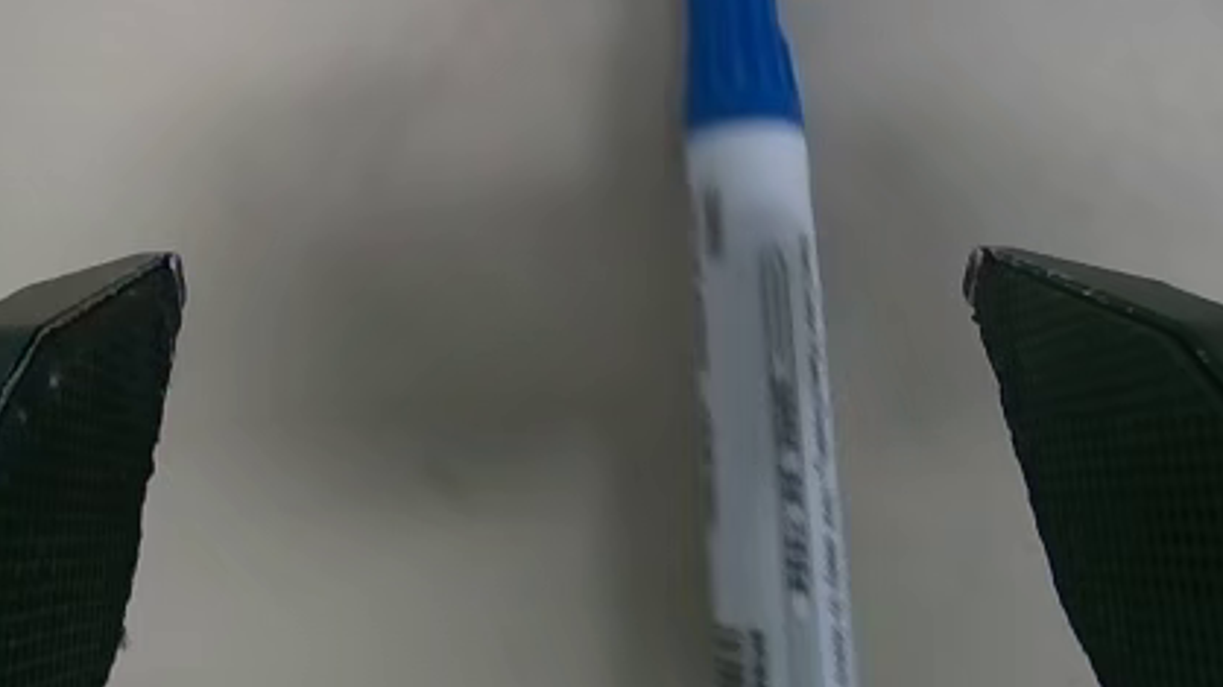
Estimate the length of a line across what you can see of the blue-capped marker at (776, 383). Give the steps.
Actual span ≈ 1.3 cm
Endpoints: (700, 388), (826, 380)
Span in the image = sqrt((826 - 700)^2 + (388 - 380)^2) = 126 px
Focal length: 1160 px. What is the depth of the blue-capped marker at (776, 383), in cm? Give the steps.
Distance from the camera = focal length * actual span / span in the image = 1160 * 1.3 / 126 = 12.0 cm
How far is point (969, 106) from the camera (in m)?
0.136
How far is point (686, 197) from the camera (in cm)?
13.9
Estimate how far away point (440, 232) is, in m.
0.142
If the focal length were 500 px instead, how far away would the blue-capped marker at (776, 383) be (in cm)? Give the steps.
Distance from the camera = focal length * actual span / span in the image = 500 * 1.3 / 126 = 5.2 cm
